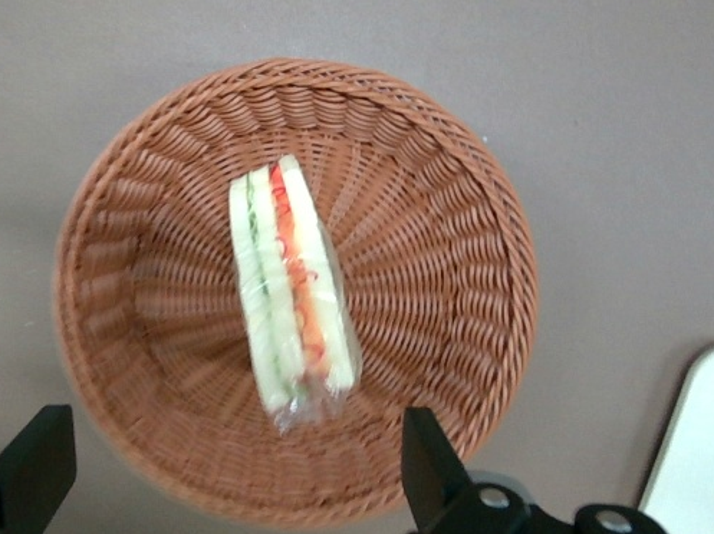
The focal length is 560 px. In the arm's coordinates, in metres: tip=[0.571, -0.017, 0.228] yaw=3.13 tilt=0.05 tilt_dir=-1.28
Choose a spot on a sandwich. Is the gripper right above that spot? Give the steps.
Sandwich: pixel (289, 299)
Going straight down, the gripper lands at: (262, 312)
Error right in the image ≈ 0.013 m
Error up in the image ≈ 0.006 m
Image right, in the arm's axes = (cos(yaw), sin(yaw)) = (cos(3.13), sin(3.13)) = (-1.000, 0.012)
Image up, in the arm's axes = (-sin(yaw), cos(yaw)) = (-0.012, -1.000)
Move = error right × image right + error up × image up = 0.013 × (-1.000, 0.012) + 0.006 × (-0.012, -1.000) = (-0.013, -0.006) m
New position = tip + move = (0.571, -0.017) + (-0.013, -0.006) = (0.558, -0.023) m
Distance to move = √((-0.013)² + (-0.006)²) = 0.014 m
Lined up (within 0.02 m)? 0.014 < 0.02, so yes
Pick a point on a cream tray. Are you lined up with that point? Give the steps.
Cream tray: pixel (708, 460)
Going straight down, the gripper lands at: (262, 312)
Error right in the image ≈ 0.318 m
Error up in the image ≈ -0.144 m
Image right, in the arm's axes = (cos(yaw), sin(yaw)) = (cos(3.13), sin(3.13)) = (-1.000, 0.012)
Image up, in the arm's axes = (-sin(yaw), cos(yaw)) = (-0.012, -1.000)
Move = error right × image right + error up × image up = 0.318 × (-1.000, 0.012) + (-0.144) × (-0.012, -1.000) = (-0.316, 0.148) m
New position = tip + move = (0.571, -0.017) + (-0.316, 0.148) = (0.255, 0.131) m
Distance to move = √((-0.316)² + 0.148²) = 0.349 m
Lined up (within 0.02 m)? 0.349 ≥ 0.02, so no
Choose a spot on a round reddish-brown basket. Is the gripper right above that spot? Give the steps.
Round reddish-brown basket: pixel (438, 316)
Going straight down, the gripper lands at: (262, 312)
Error right in the image ≈ 0.113 m
Error up in the image ≈ -0.029 m
Image right, in the arm's axes = (cos(yaw), sin(yaw)) = (cos(3.13), sin(3.13)) = (-1.000, 0.012)
Image up, in the arm's axes = (-sin(yaw), cos(yaw)) = (-0.012, -1.000)
Move = error right × image right + error up × image up = 0.113 × (-1.000, 0.012) + (-0.029) × (-0.012, -1.000) = (-0.113, 0.030) m
New position = tip + move = (0.571, -0.017) + (-0.113, 0.030) = (0.458, 0.013) m
Distance to move = √((-0.113)² + 0.030²) = 0.117 m
Lined up (within 0.02 m)? 0.117 ≥ 0.02, so no
